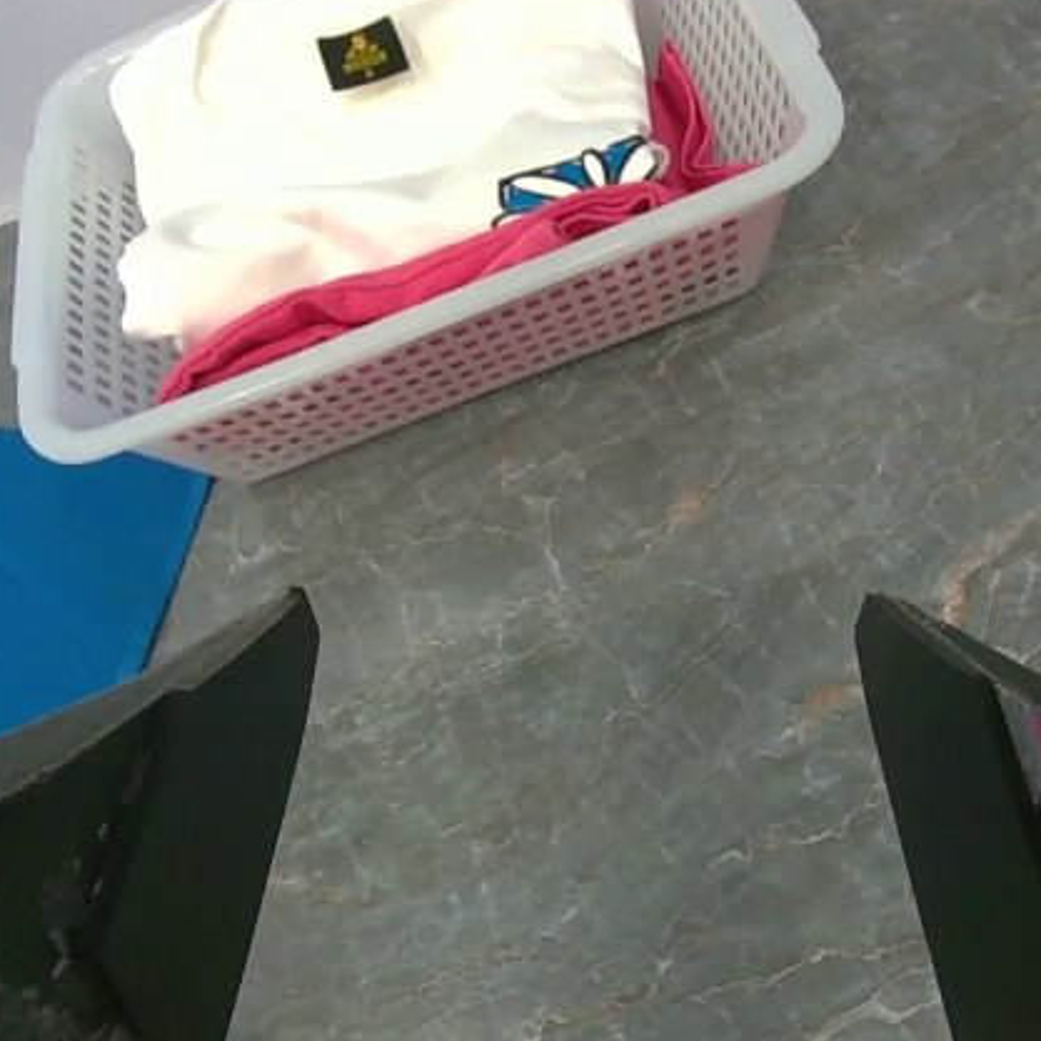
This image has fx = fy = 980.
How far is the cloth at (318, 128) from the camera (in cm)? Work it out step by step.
Physical span ≈ 26.5 cm
Endpoints: (139, 195), (633, 13)
Span in the image = √((633 - 139)² + (195 - 13)²) = 526 px
Depth = focal length · physical span / span in the image = 980 · 26.5 / 526 = 49.4 cm
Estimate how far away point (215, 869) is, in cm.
11.2
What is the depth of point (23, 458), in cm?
52.0
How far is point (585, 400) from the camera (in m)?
0.45
